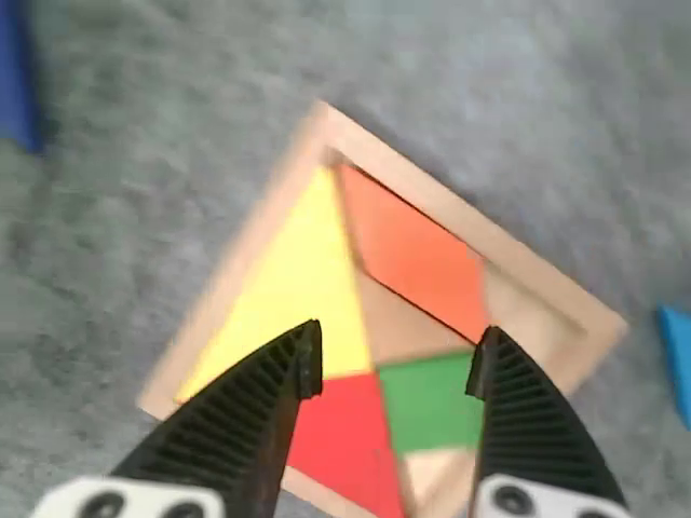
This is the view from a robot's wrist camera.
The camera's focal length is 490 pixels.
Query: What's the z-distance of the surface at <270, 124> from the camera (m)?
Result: 0.152 meters
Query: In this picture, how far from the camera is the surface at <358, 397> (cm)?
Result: 16.9 centimeters
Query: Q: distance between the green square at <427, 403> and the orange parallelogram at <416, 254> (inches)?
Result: 2.1 inches
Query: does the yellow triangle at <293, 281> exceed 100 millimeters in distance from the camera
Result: yes
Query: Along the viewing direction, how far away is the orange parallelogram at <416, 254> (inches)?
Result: 6.1 inches
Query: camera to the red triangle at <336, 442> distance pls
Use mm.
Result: 174 millimeters
